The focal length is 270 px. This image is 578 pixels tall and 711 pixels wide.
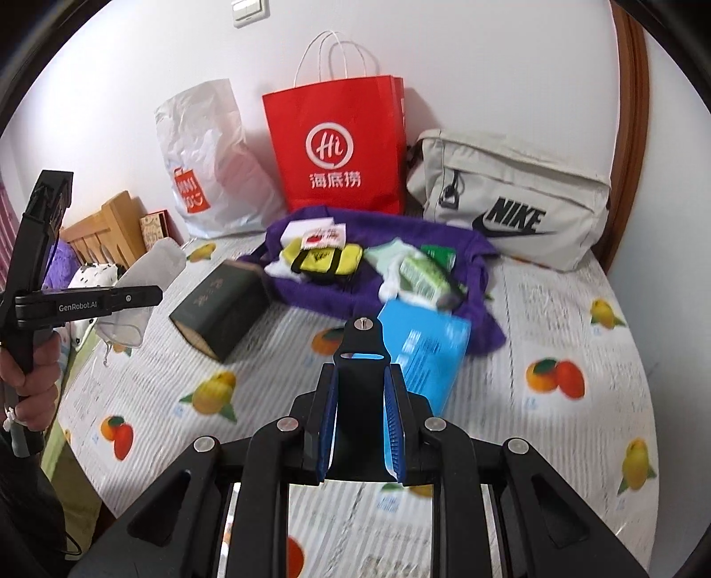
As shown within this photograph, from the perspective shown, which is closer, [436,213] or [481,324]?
[481,324]

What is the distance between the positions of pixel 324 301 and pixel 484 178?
0.967ft

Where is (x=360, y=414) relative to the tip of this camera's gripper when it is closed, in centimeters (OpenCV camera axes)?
(-0.2, 1.3, -1.6)

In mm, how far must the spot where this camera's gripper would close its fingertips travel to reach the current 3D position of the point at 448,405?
156

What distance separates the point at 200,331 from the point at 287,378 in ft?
0.363

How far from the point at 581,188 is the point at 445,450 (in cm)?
45.4

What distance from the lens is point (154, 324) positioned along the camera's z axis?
36.1 cm

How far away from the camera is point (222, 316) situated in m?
0.287

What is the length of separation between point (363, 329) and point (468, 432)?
16.7 cm

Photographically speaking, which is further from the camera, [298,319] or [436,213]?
[436,213]

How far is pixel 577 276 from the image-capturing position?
1.194 ft

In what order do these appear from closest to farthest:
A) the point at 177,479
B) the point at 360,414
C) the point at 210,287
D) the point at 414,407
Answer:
the point at 177,479 → the point at 414,407 → the point at 360,414 → the point at 210,287

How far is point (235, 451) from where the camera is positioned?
0.225 ft

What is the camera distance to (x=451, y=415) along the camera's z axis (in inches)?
9.31

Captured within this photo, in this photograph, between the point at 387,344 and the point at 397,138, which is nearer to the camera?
the point at 387,344

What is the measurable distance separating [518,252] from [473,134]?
202mm

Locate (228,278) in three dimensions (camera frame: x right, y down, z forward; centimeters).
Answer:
(-16.9, -3.0, 31.8)

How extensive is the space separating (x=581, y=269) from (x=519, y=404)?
0.322 m

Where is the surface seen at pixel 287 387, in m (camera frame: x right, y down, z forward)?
(-0.079, 0.090, 0.276)

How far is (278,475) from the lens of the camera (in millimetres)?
57

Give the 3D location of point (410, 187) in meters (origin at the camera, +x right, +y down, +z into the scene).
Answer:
(0.087, -0.202, 0.445)

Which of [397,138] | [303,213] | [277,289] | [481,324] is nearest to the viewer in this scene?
[481,324]

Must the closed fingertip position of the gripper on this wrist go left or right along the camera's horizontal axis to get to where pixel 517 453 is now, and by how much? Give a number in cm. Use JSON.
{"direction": "right", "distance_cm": 4.4}

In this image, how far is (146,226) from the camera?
73.5 cm

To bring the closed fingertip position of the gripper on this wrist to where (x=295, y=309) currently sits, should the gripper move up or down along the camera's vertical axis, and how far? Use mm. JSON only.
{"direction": "up", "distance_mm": 27}

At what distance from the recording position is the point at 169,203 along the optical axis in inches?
27.69

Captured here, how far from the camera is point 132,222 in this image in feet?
2.327
